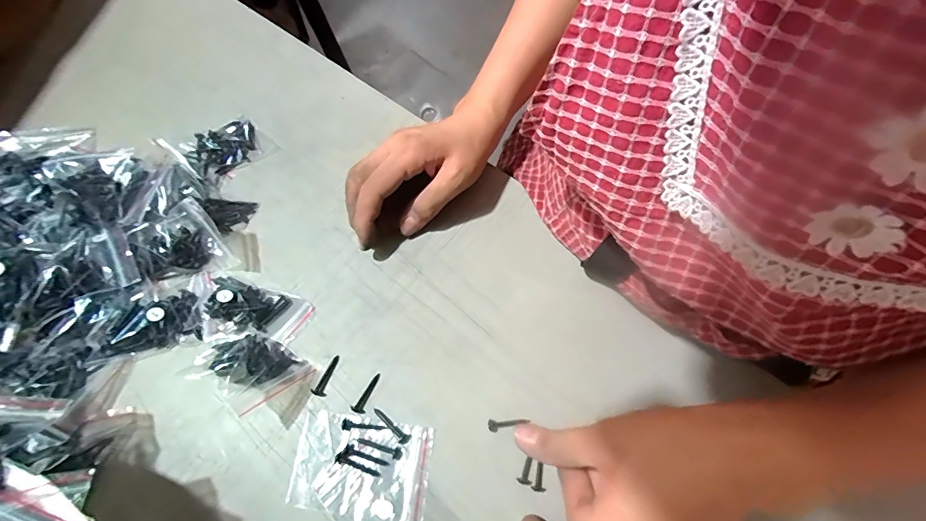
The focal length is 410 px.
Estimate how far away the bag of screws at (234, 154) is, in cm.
38.3
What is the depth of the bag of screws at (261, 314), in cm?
31.0
